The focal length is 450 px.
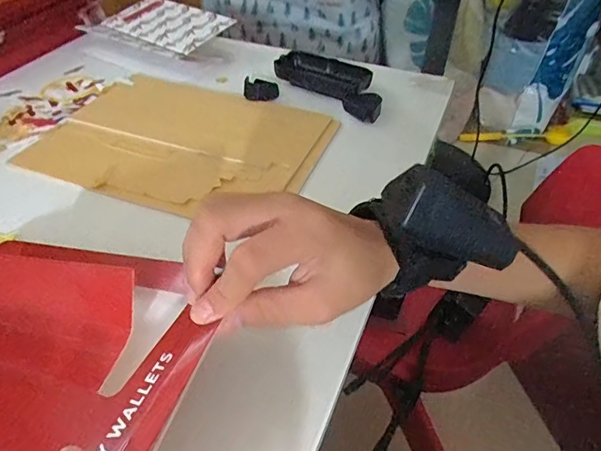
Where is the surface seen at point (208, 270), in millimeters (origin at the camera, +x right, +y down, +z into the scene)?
(-42, 21, 207)

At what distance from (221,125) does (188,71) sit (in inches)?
4.92

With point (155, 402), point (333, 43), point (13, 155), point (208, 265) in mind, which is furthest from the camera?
point (333, 43)

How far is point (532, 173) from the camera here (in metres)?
1.372

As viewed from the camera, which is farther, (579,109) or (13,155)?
(579,109)

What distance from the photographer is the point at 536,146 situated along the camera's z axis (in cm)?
143.0

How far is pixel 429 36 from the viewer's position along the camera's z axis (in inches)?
47.55

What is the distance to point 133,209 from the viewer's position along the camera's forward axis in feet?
1.216

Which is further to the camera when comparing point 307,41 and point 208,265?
point 307,41

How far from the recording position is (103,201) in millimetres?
374

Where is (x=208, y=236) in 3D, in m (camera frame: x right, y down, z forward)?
(-0.040, 0.005, 0.199)

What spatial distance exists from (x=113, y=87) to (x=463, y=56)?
3.447 ft

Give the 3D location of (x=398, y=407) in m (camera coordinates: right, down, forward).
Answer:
(0.127, 0.237, 0.589)

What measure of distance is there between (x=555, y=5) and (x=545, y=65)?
0.774 feet

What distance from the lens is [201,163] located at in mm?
410

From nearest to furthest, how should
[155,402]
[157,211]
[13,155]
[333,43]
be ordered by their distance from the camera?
1. [155,402]
2. [157,211]
3. [13,155]
4. [333,43]

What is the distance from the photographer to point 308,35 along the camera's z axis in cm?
130.7

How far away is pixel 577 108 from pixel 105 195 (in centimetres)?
153.5

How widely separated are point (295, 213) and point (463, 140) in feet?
4.582

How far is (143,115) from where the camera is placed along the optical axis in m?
0.468

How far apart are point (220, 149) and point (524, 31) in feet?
3.829

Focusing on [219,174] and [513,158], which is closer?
[219,174]

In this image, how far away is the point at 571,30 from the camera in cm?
126.9
